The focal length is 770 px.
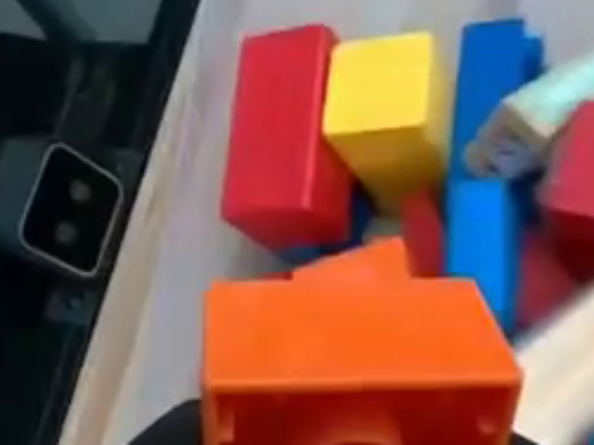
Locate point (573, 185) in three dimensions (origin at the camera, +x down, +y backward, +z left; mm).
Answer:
(-8, -187, -65)

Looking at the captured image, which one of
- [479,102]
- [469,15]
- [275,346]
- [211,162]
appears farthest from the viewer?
[211,162]

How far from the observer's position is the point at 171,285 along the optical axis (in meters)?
0.302

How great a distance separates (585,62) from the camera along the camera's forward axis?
0.206 metres

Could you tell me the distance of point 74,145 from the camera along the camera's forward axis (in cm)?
29.6

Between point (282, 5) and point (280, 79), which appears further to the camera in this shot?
point (282, 5)

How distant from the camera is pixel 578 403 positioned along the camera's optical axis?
0.174 meters

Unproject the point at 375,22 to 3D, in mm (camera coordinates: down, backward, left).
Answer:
(-76, -308, -29)

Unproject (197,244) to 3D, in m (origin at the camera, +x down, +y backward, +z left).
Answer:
(0.009, -0.304, 0.040)

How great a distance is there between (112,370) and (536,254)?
0.569ft

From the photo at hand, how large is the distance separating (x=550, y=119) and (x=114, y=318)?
189 mm

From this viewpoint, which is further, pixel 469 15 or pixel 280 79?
pixel 469 15

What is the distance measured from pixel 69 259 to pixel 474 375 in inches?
9.44

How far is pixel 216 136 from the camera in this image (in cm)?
31.9

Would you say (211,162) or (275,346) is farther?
(211,162)

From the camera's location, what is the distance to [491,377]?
0.076m

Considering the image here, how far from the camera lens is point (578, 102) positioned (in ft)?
0.637

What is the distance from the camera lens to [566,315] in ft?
0.603

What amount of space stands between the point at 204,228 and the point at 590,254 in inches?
6.10

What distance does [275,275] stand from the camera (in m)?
0.284

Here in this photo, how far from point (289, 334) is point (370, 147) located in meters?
0.154

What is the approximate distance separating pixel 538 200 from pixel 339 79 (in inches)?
2.79

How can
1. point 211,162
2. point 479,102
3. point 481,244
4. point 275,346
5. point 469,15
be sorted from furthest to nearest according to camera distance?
point 211,162 > point 469,15 > point 479,102 > point 481,244 > point 275,346
